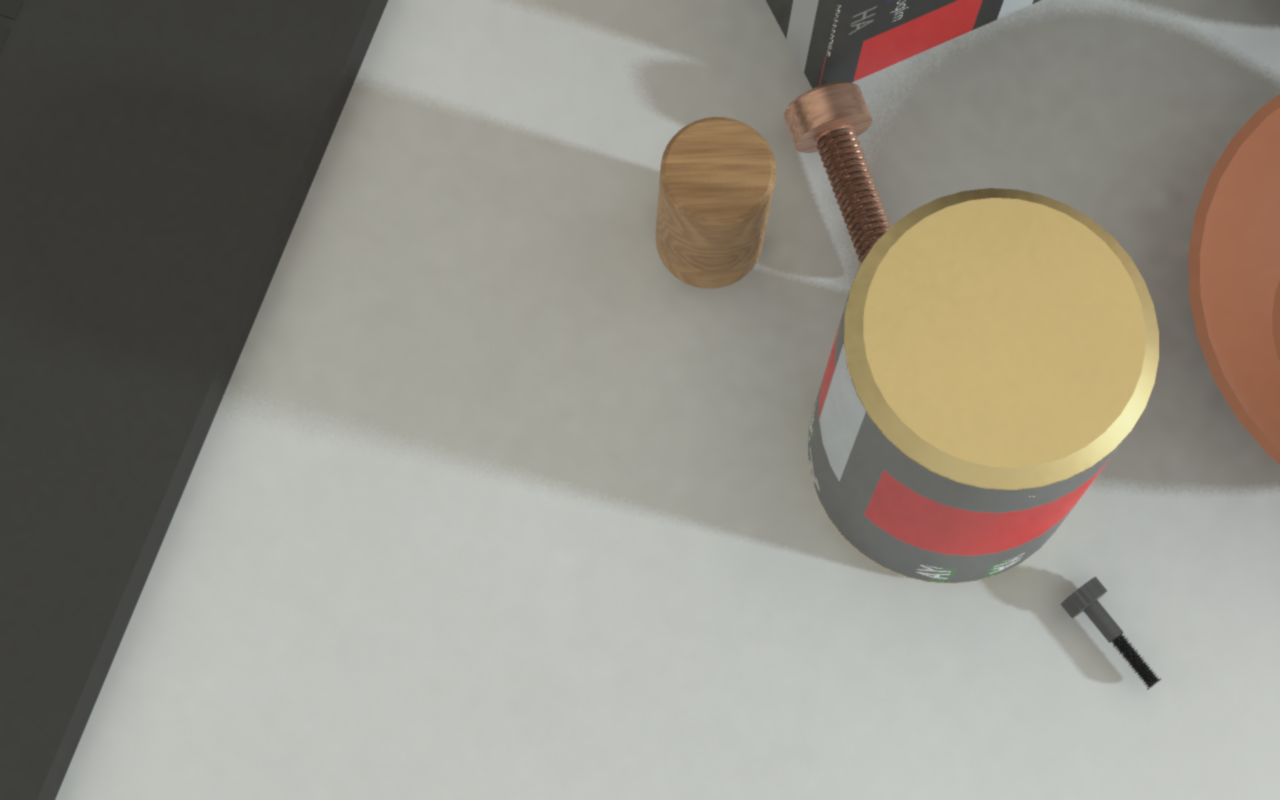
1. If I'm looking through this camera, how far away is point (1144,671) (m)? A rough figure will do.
0.68
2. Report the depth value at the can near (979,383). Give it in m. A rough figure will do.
0.60
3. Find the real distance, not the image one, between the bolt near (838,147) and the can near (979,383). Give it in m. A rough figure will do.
0.14
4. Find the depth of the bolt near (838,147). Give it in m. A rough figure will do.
0.71
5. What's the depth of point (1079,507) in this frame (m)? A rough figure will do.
0.70
